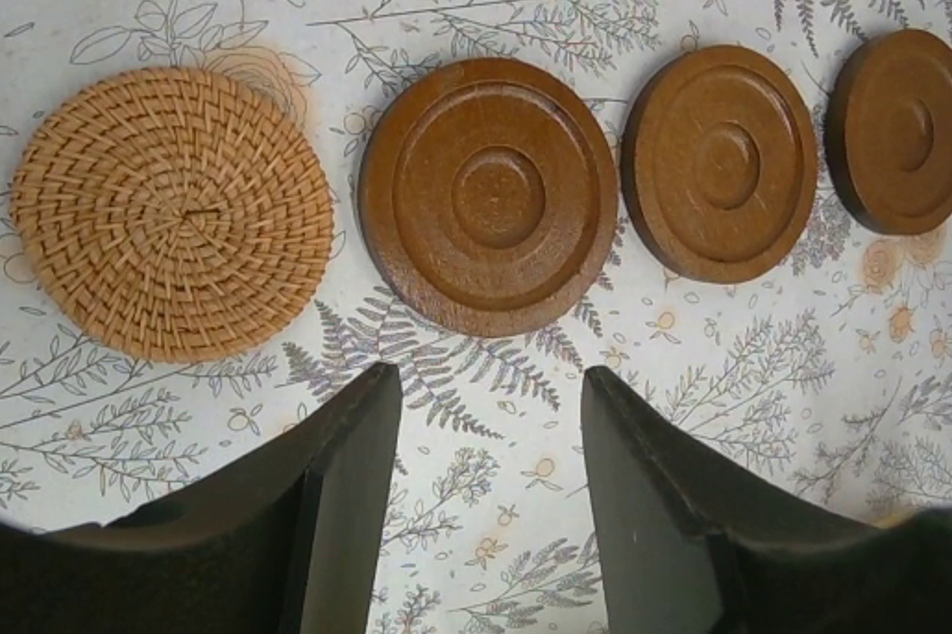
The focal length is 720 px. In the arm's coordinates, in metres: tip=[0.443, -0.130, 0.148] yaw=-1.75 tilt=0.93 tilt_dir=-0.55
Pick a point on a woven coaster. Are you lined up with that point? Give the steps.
Woven coaster: at (174, 207)
Where the gripper would land if lowered vertically: (335, 324)
Offset right in the picture ~ -0.055 m
Offset up in the picture ~ 0.041 m
Picture right, in the arm's axes = (cos(yaw), sin(yaw)) = (cos(-1.75), sin(-1.75)) = (-0.178, -0.984)
Picture up, in the arm's axes = (-sin(yaw), cos(yaw)) = (0.984, -0.178)
Move = offset right * picture right + offset up * picture up = -0.055 * (-0.178, -0.984) + 0.041 * (0.984, -0.178) = (0.050, 0.047) m
New position = tip + move = (0.443, -0.130) + (0.050, 0.047) = (0.493, -0.083) m
Distance to move = sqrt(0.050**2 + 0.047**2) = 0.069 m
Lined up (within 0.02 m)? 0.069 >= 0.02, so no
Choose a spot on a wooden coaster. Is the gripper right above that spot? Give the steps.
Wooden coaster: at (487, 189)
Where the gripper would land if lowered vertically: (335, 324)
Offset right in the picture ~ 0.058 m
Offset up in the picture ~ 0.052 m
Picture right, in the arm's axes = (cos(yaw), sin(yaw)) = (cos(-1.75), sin(-1.75)) = (-0.178, -0.984)
Picture up, in the arm's axes = (-sin(yaw), cos(yaw)) = (0.984, -0.178)
Move = offset right * picture right + offset up * picture up = 0.058 * (-0.178, -0.984) + 0.052 * (0.984, -0.178) = (0.041, -0.066) m
New position = tip + move = (0.443, -0.130) + (0.041, -0.066) = (0.484, -0.196) m
Distance to move = sqrt(0.041**2 + (-0.066)**2) = 0.078 m
Lined up (within 0.02 m)? 0.078 >= 0.02, so no
